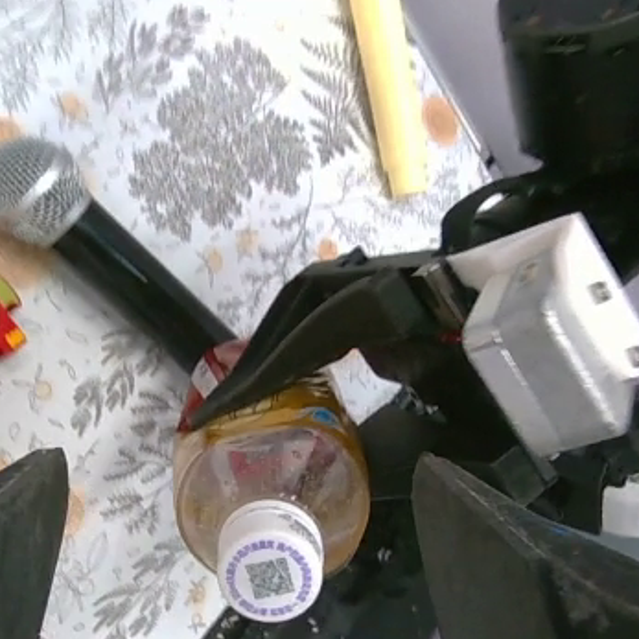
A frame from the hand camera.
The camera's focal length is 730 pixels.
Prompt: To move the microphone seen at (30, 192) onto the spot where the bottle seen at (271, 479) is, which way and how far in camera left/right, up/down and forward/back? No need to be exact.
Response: 108 millimetres right, 119 millimetres down and 105 millimetres back.

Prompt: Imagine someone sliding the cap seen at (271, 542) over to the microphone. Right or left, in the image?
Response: Left.

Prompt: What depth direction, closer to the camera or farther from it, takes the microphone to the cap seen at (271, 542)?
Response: Closer.

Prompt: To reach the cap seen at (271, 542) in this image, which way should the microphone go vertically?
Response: Down.

